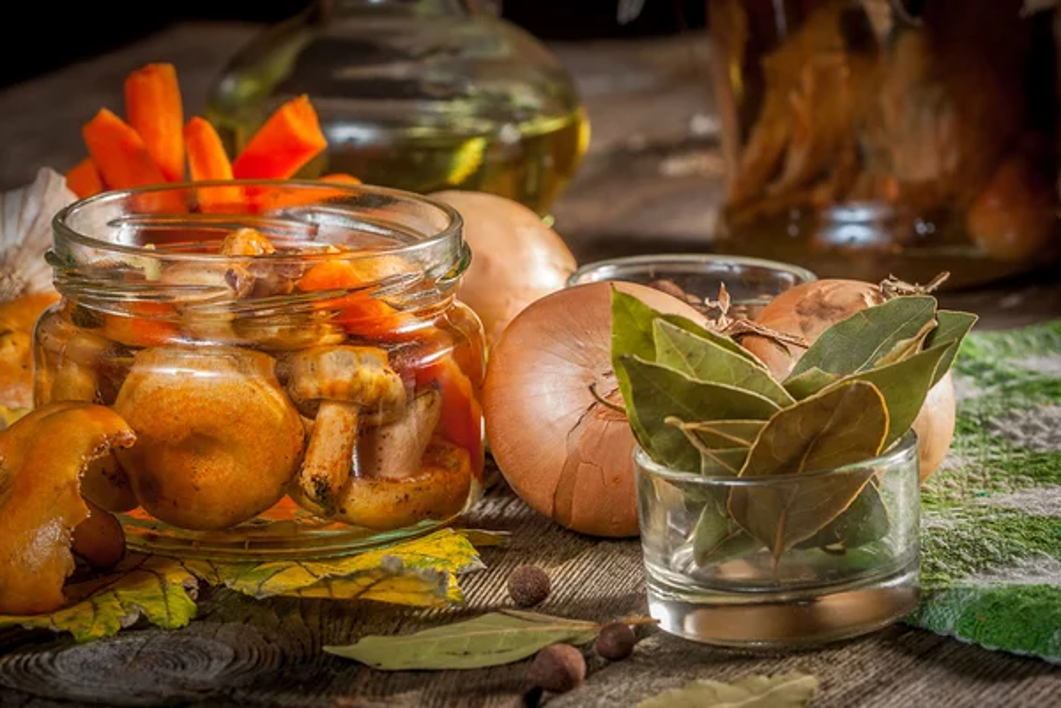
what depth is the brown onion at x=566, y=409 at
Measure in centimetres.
Approximately 55.6 centimetres.
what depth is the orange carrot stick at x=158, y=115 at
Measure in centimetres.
Approximately 64.0 centimetres.
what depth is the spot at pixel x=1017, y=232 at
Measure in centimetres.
Approximately 78.7 centimetres.
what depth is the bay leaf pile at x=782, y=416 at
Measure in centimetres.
Approximately 47.8 centimetres.
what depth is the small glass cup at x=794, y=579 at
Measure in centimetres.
Approximately 48.9 centimetres.
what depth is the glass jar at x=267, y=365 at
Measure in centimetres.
Approximately 52.6 centimetres.
